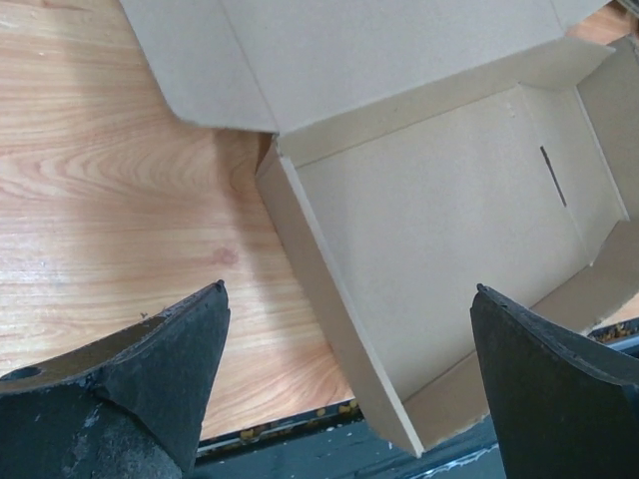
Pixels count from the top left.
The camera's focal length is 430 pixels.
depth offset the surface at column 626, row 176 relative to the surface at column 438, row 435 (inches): 4.9
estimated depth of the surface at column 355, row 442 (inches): 12.9
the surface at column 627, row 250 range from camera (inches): 14.8
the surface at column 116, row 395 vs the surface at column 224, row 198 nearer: surface at column 116, row 395
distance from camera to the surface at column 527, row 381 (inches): 3.9
